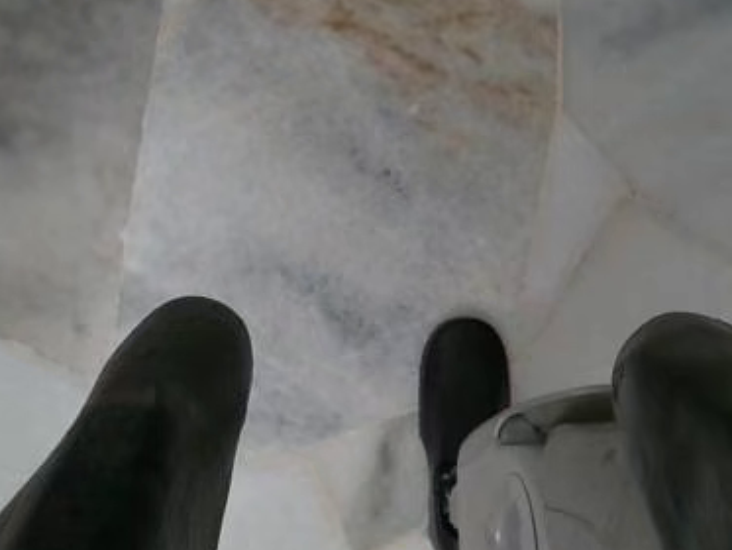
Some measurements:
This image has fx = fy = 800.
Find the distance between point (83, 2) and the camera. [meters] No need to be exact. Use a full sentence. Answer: Seen from the camera, point (83, 2) lies at a depth of 0.63 m.
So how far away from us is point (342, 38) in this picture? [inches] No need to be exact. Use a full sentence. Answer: Measured from the camera, point (342, 38) is 25 in away.
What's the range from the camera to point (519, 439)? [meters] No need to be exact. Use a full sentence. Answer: In camera coordinates, point (519, 439) has a depth of 0.29 m.
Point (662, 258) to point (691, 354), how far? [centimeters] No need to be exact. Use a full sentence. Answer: The direct distance between point (662, 258) and point (691, 354) works out to 57 cm.
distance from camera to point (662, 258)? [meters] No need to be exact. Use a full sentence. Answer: In camera coordinates, point (662, 258) has a depth of 0.63 m.
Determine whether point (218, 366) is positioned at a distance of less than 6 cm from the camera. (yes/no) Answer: No.
